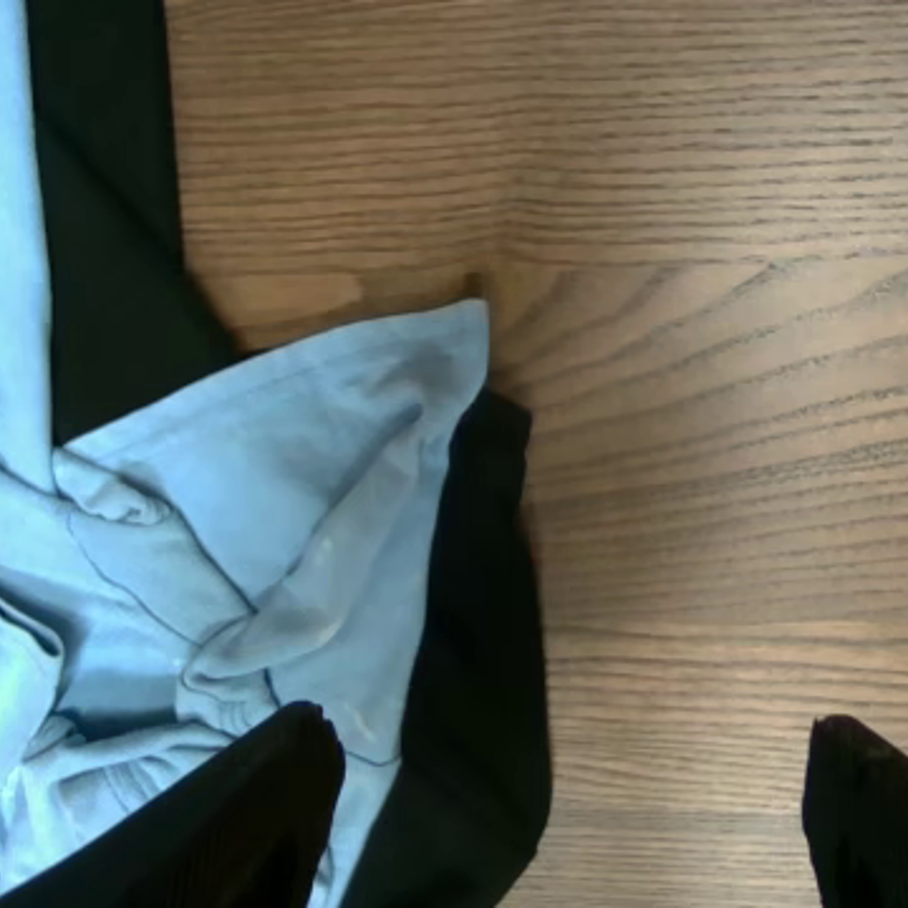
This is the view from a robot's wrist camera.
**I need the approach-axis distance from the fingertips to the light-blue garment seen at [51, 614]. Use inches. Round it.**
Roughly 6 in.

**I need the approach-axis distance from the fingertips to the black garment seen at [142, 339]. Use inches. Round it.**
Roughly 7 in.

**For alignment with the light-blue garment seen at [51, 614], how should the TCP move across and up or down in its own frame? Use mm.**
It's 179 mm to the left and 100 mm down.

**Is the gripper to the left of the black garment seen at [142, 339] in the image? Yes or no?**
No

